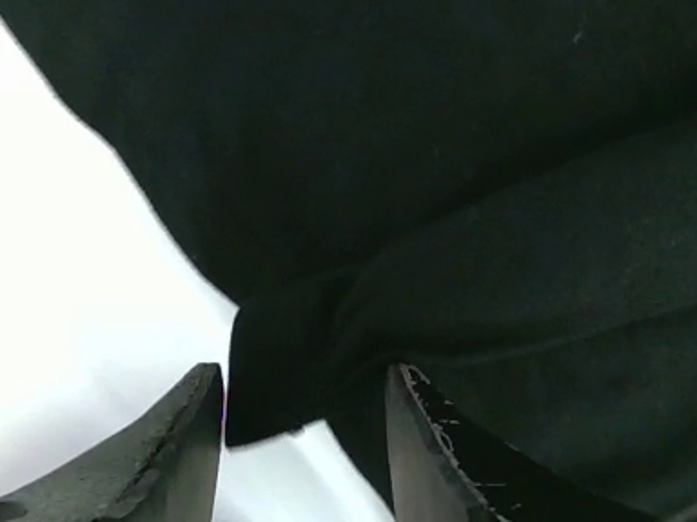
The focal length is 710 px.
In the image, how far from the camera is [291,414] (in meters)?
0.162

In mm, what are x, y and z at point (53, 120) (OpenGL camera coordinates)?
(-77, 37, -183)

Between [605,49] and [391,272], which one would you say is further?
[391,272]

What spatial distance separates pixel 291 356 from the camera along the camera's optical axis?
0.161 meters

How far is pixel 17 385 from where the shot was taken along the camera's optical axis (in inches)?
9.65

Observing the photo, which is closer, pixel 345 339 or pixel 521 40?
pixel 521 40

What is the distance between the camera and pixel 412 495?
0.371ft

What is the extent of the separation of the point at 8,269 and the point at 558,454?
6.69 inches

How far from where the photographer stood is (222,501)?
0.725 feet

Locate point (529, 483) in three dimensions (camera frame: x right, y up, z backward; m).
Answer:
(0.022, -0.027, -0.085)

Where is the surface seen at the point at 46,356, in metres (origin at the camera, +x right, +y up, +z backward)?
(-0.101, -0.032, -0.229)

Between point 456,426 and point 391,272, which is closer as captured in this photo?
point 456,426

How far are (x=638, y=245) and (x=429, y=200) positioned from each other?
0.133 ft

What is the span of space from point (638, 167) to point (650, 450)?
60 mm

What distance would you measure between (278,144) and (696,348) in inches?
3.66

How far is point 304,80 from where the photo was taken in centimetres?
14.7

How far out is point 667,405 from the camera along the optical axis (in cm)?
14.0

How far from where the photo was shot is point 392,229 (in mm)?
151

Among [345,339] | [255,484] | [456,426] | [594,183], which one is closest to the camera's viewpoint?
[456,426]

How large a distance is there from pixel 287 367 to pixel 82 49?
0.297 feet

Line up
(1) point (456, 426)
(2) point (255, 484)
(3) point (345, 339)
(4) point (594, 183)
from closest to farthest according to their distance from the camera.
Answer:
1. (1) point (456, 426)
2. (4) point (594, 183)
3. (3) point (345, 339)
4. (2) point (255, 484)

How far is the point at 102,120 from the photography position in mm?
175

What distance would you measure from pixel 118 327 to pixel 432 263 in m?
0.107
